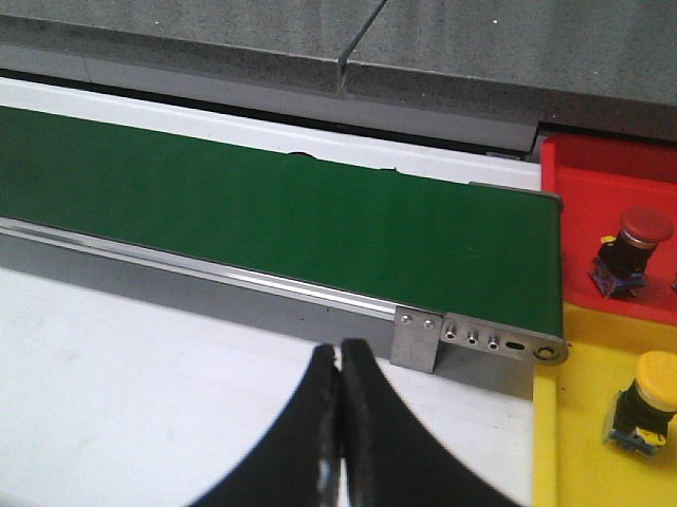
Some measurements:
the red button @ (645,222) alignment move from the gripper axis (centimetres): right 23.3, down 5.7
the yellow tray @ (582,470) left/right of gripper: right
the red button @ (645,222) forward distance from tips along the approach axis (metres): 0.287
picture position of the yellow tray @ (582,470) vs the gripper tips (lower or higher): lower
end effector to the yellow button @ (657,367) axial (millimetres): 170
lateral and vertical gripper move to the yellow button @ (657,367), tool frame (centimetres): right 18.7, down 10.9
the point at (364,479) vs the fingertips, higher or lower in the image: lower
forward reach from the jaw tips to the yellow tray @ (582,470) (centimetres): 17.1
